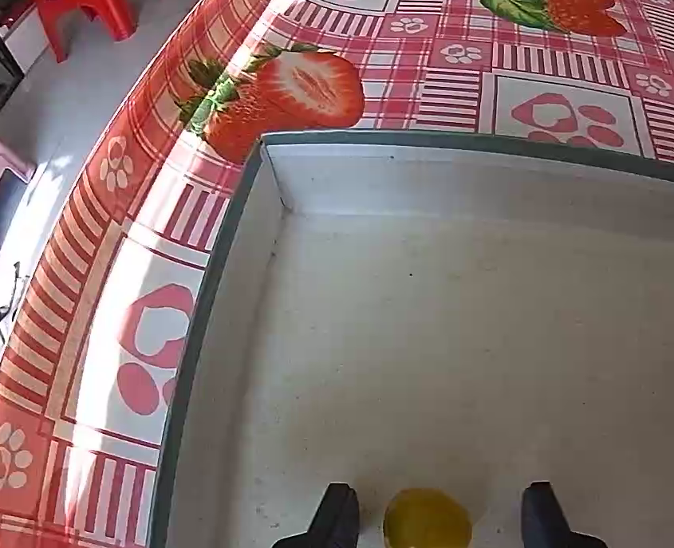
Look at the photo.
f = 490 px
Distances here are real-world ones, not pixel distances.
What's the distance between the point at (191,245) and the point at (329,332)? 6.1cm.
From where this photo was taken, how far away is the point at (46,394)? 12.2cm.
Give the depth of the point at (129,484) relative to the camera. 13.0cm.
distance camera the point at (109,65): 147.3cm.
